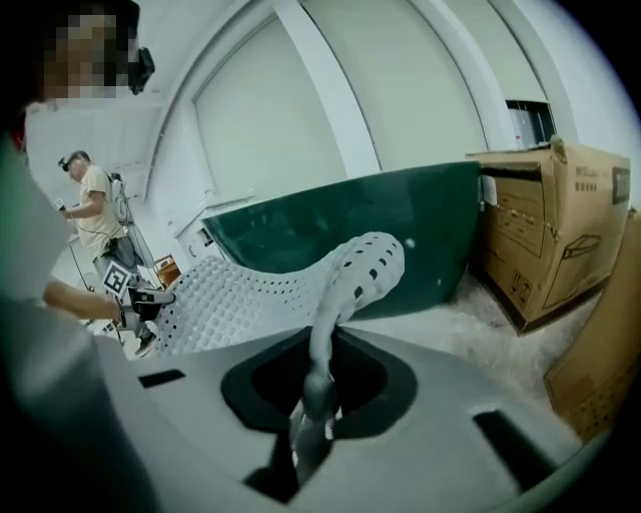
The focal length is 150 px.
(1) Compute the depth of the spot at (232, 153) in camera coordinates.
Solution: 52.6in
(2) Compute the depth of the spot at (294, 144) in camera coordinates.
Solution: 42.5in
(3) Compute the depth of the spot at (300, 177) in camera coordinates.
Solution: 46.9in
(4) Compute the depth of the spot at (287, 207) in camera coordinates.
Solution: 15.1in
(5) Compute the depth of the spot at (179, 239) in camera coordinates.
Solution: 49.9in
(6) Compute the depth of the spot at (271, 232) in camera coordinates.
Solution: 16.9in
